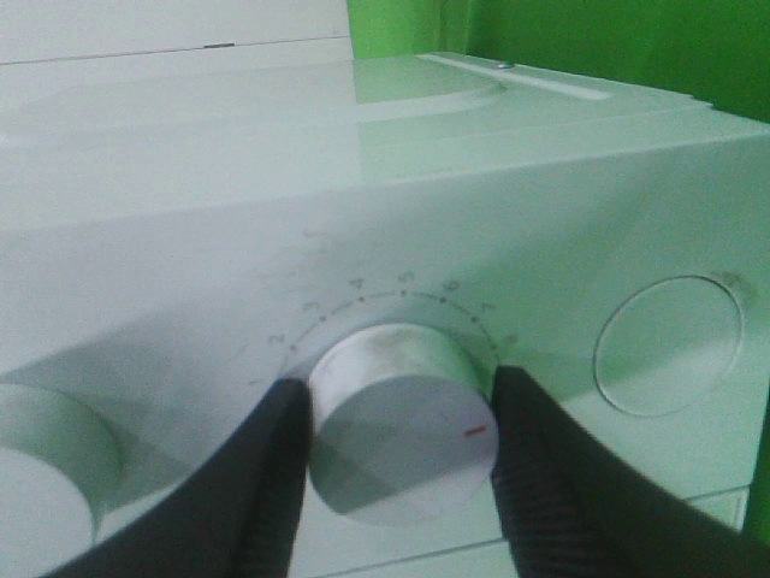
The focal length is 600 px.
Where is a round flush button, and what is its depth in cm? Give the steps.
Position in the image: (668, 343)
Edges: (609, 403), (724, 287)
Apparent span = √((724 - 609)² + (403 - 287)²) = 163 px
Real span ≈ 3.4 cm
Depth = focal length · real span / apparent span = 600 · 3.4 / 163 = 12.5 cm
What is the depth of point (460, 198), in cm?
10.9
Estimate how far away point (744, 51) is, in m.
0.152
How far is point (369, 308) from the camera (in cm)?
11.5
